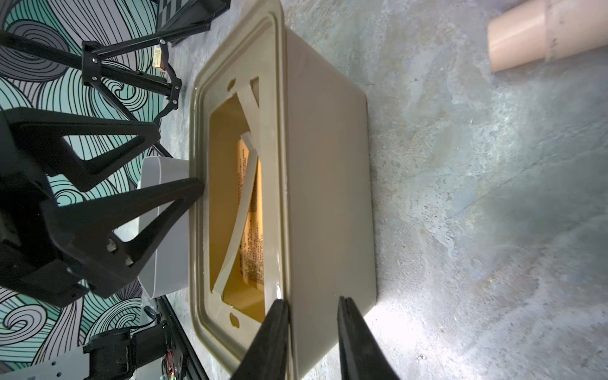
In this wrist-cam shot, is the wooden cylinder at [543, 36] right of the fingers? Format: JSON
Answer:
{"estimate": true}
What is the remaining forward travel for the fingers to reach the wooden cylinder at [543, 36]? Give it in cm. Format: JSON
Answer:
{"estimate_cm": 5.0}
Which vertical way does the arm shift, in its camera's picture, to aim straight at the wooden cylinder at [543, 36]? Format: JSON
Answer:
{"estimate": "up"}
